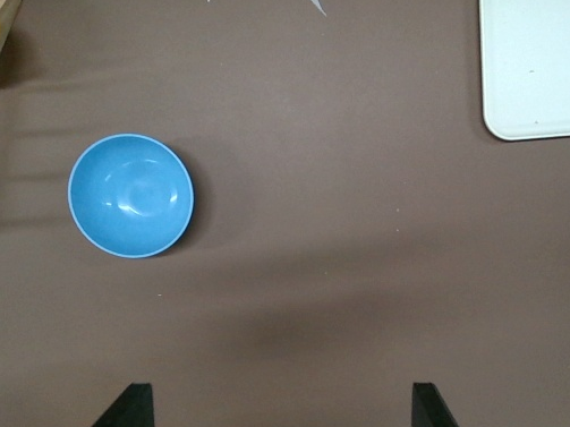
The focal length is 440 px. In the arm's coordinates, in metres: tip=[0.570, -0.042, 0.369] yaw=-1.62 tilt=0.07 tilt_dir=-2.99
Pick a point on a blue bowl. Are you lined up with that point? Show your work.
Blue bowl: at (130, 187)
Where the gripper would land: (299, 230)
Gap right in the picture ≈ -0.194 m
Gap up in the picture ≈ 0.058 m
Picture right, in the arm's axes = (cos(yaw), sin(yaw)) = (cos(-1.62), sin(-1.62)) = (-0.049, -0.999)
Picture up, in the arm's axes = (-sin(yaw), cos(yaw)) = (0.999, -0.049)
Move = gap right * picture right + gap up * picture up = -0.194 * (-0.049, -0.999) + 0.058 * (0.999, -0.049) = (0.067, 0.191) m
Goal = tip + move = (0.570, -0.042) + (0.067, 0.191) = (0.637, 0.149) m
Distance to move = sqrt(0.067^2 + 0.191^2) = 0.202 m
Lined up (within 0.02 m)? 0.202 >= 0.02, so no
